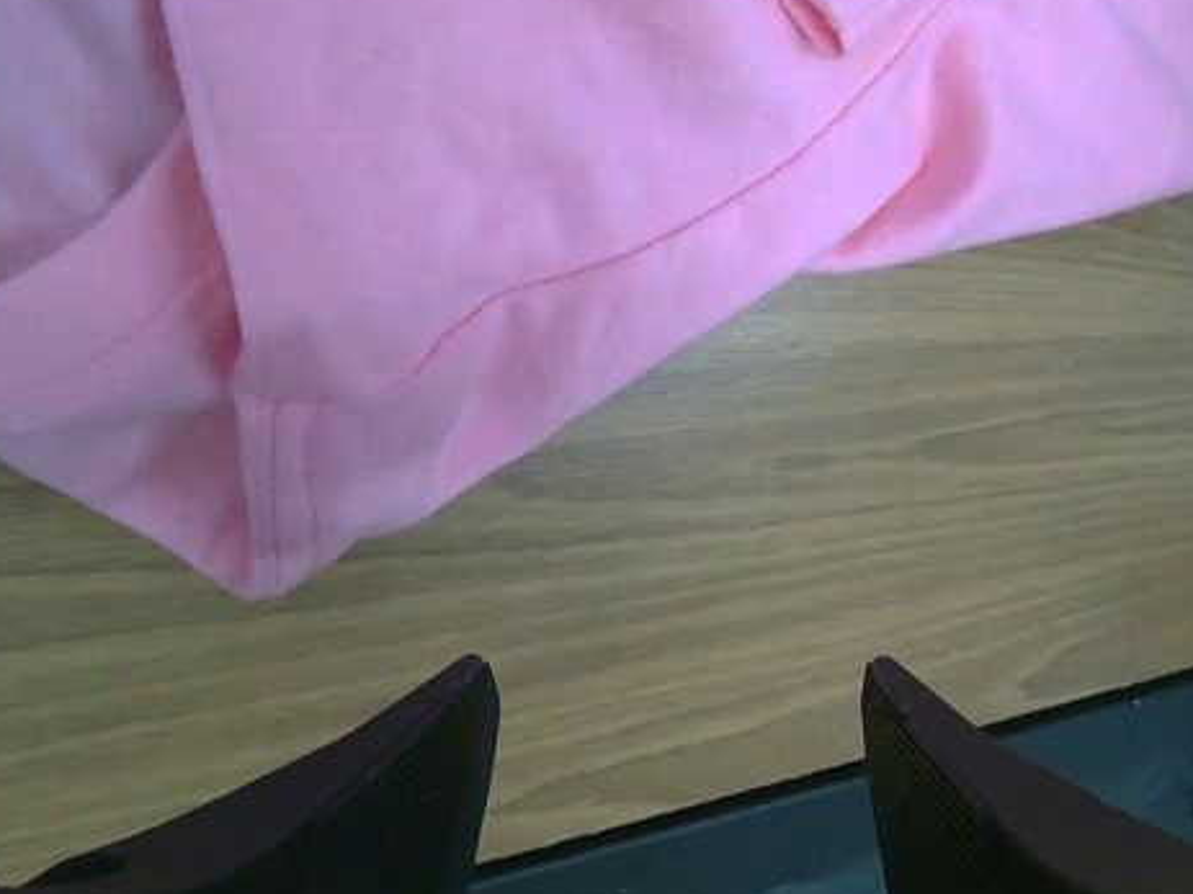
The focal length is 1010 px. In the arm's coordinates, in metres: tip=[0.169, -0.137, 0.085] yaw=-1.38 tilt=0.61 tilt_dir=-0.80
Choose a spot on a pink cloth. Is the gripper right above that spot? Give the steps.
Pink cloth: pixel (282, 217)
Where the gripper would land: (496, 472)
Offset right in the image ≈ -0.031 m
Offset up in the image ≈ 0.057 m
Image right, in the arm's axes = (cos(yaw), sin(yaw)) = (cos(-1.38), sin(-1.38)) = (0.190, -0.982)
Image up, in the arm's axes = (-sin(yaw), cos(yaw)) = (0.982, 0.190)
Move = offset right * image right + offset up * image up = -0.031 * (0.190, -0.982) + 0.057 * (0.982, 0.190) = (0.050, 0.041) m
New position = tip + move = (0.169, -0.137) + (0.050, 0.041) = (0.219, -0.096) m
Distance to move = sqrt(0.050^2 + 0.041^2) = 0.065 m
Lined up (within 0.02 m)? 0.065 >= 0.02, so no
